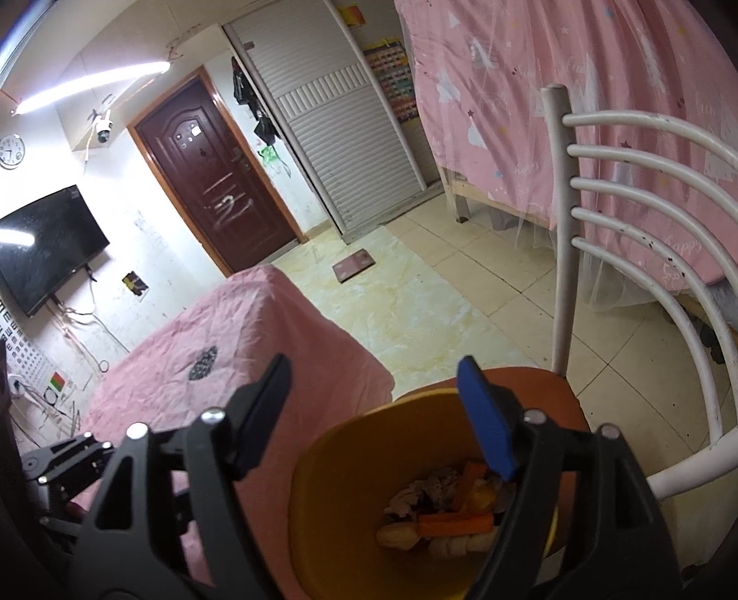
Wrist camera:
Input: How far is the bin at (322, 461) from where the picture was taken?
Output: about 0.8 feet
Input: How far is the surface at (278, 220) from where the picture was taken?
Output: about 8.3 feet
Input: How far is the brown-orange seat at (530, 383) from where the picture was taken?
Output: about 1.3 feet
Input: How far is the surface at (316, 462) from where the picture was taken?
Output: about 0.8 feet
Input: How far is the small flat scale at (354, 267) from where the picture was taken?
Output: about 6.1 feet
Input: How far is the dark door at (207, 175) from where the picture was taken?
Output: about 7.0 feet
